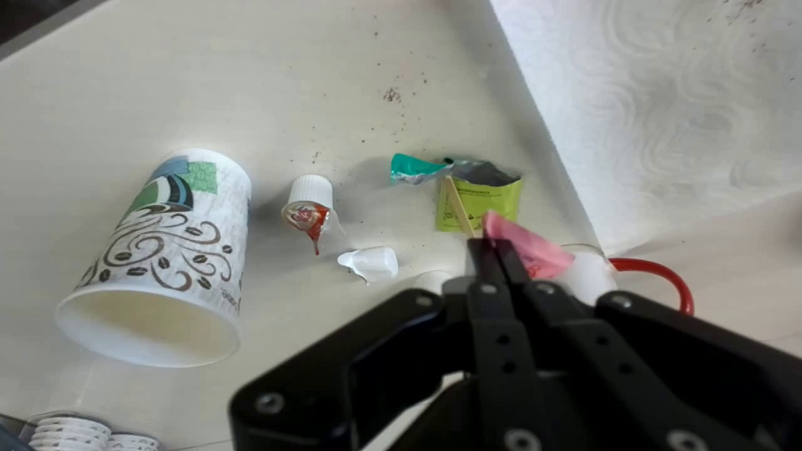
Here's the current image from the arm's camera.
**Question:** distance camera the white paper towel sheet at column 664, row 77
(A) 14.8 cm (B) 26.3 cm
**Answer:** (B) 26.3 cm

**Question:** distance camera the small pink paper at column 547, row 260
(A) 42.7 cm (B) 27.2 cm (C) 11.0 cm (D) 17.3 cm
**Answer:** (D) 17.3 cm

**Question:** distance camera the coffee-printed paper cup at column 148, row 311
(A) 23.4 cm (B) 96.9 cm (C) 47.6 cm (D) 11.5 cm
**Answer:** (A) 23.4 cm

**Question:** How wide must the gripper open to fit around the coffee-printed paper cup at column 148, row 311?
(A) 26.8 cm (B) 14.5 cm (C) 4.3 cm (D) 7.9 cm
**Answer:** (D) 7.9 cm

